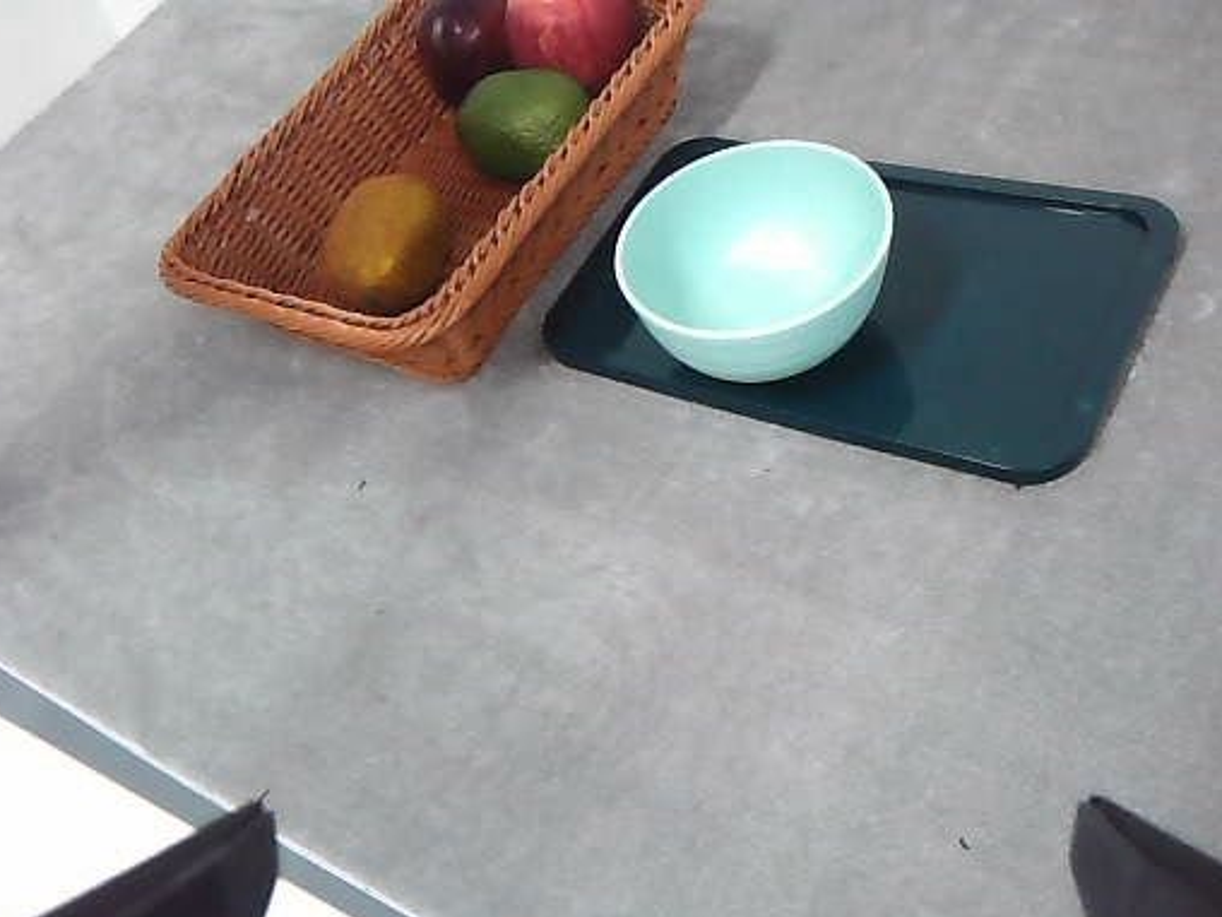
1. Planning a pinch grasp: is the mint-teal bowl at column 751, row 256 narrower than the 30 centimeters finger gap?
Yep
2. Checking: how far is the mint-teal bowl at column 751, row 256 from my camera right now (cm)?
About 51.5 centimeters
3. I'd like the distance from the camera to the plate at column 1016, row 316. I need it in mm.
About 477 millimeters
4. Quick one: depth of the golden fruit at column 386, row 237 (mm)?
About 539 millimeters
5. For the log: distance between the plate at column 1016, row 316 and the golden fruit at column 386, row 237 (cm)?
About 30.4 centimeters
